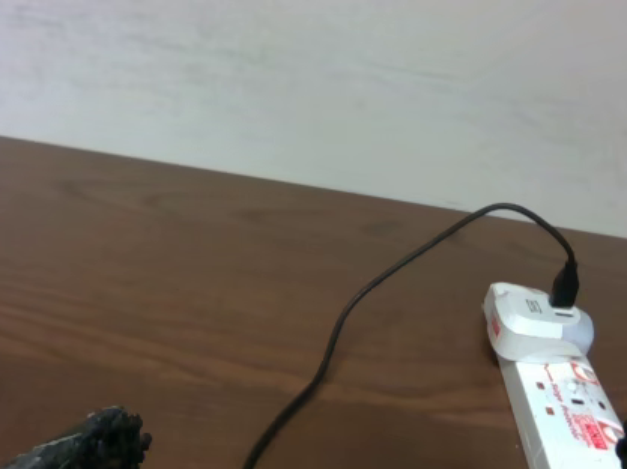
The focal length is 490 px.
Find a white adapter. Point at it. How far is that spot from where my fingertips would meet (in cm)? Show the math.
Where the fingertips would meet: at (365, 447), depth ≈ 9.5 cm
White adapter: at (540, 335), depth ≈ 33.6 cm
Ahead = object depth - fingertip depth = 33.6 - 9.5 = 24.1 cm
Right of the fingertips ≈ 12.0 cm
Down from the fingertips ≈ 1.2 cm
Straight-line distance = √(ahead² + right² + down²) = √(24.1² + 12.0² + 1.2²) = 26.9 cm
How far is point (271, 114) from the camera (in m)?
0.575
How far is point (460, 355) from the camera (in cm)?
37.8
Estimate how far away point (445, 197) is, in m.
0.620
